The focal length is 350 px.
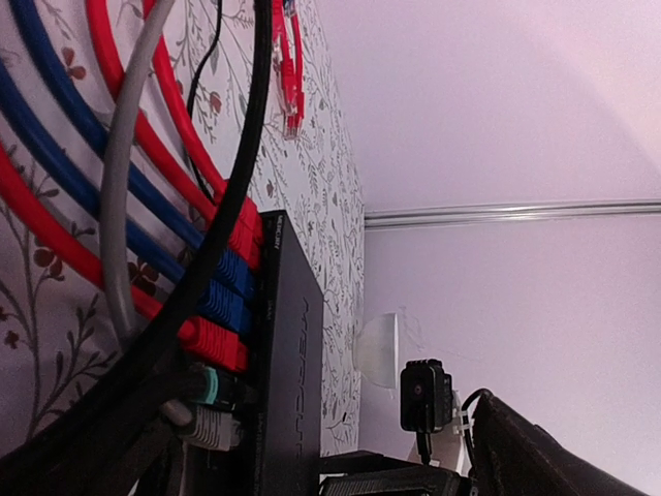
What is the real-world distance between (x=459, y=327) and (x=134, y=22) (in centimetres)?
69.1

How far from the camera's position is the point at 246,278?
0.433ft

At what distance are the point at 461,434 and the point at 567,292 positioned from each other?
1.927 ft

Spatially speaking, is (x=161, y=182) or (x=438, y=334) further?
(x=438, y=334)

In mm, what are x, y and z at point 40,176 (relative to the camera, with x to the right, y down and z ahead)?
(-71, -16, 66)

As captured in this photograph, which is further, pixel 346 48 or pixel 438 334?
pixel 438 334

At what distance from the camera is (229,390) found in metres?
0.100

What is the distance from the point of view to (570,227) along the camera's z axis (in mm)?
695

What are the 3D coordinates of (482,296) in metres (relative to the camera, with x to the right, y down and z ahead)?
(0.319, 0.109, 0.670)

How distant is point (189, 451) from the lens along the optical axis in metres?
0.092

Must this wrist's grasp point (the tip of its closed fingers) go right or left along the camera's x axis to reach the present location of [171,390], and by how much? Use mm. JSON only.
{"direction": "left", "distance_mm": 37}

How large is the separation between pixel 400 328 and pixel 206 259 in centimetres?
63.4

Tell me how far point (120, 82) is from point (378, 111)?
51.1cm

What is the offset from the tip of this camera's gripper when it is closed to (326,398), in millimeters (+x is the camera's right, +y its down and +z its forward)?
(-1, 107, 243)

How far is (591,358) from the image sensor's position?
547 millimetres

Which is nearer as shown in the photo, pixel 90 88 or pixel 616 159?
pixel 90 88

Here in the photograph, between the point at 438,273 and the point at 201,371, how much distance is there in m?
0.688

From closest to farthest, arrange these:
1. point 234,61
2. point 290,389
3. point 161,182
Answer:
point 161,182
point 290,389
point 234,61

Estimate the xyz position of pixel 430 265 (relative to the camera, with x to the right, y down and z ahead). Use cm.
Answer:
(22.0, 4.7, 73.2)

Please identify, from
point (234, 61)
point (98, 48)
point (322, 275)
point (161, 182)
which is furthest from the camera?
point (322, 275)

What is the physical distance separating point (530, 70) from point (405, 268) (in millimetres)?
465

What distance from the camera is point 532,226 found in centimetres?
72.1

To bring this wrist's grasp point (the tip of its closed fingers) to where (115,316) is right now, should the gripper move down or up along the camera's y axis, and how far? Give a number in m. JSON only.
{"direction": "up", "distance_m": 0.032}

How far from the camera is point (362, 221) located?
2.349 feet

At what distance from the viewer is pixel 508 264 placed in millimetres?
691

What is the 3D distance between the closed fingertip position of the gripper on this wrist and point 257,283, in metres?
0.065

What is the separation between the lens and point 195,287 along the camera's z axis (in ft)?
0.280
